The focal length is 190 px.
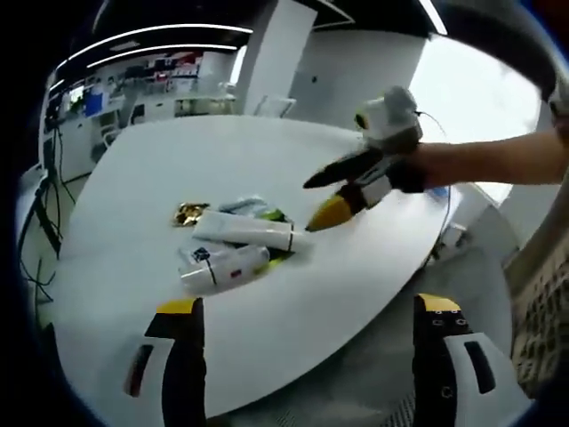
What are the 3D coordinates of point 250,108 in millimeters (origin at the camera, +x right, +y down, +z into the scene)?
(-792, -1671, 2412)

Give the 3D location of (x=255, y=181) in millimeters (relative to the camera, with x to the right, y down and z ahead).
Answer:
(-113, -88, 437)

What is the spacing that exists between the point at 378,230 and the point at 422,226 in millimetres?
224

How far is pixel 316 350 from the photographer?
7.26 inches

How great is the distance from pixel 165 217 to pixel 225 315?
0.209 meters

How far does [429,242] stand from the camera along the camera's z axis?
450mm

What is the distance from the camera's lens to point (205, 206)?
32.2 centimetres

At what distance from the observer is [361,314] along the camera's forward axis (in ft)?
0.782

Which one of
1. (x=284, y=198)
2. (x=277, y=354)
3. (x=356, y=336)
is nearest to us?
(x=277, y=354)

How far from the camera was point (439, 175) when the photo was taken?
18.9cm

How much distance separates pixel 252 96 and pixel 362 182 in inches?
112.75

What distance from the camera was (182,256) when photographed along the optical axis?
231 mm

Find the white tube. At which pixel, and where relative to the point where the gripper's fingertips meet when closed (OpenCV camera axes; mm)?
(244, 230), offset (-84, -32, 150)

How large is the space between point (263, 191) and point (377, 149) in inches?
10.65

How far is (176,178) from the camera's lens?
365mm

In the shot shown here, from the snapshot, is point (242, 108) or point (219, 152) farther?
point (242, 108)

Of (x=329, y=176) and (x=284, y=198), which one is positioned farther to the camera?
(x=284, y=198)

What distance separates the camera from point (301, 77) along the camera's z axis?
9.152ft

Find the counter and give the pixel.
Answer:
[133,222]
